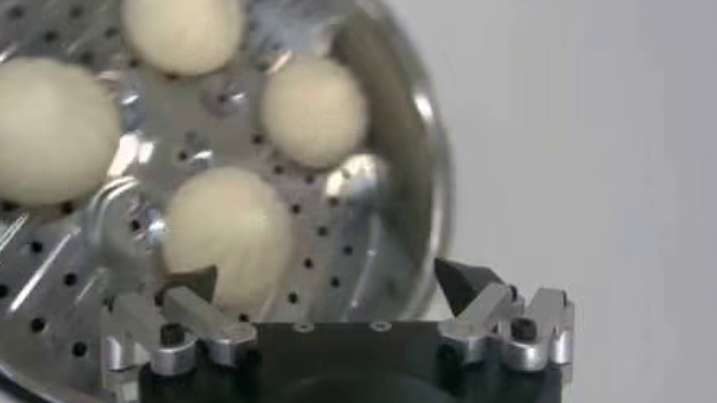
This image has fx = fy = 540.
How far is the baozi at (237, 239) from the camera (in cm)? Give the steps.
Real span ≈ 7.2 cm
Edge pixels: (176, 194), (282, 273)
Apparent span = √((282 − 176)² + (273 − 194)²) = 132 px
Distance = focal length × real span / apparent span = 540 × 7.2 / 132 = 29.5 cm
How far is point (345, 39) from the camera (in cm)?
37.4
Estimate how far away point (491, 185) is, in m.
0.52
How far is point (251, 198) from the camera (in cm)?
28.1
